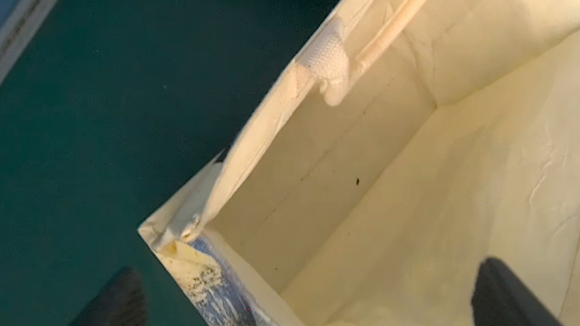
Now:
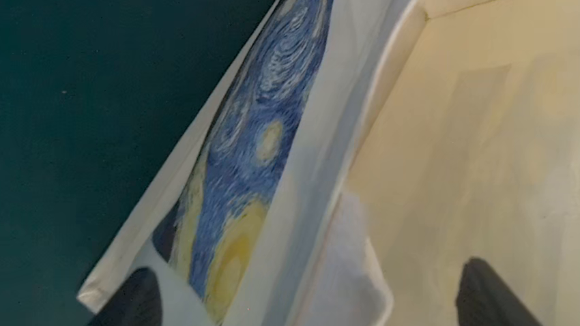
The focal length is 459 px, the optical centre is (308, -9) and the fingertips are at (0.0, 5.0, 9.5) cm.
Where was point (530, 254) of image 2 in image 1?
[475, 229]
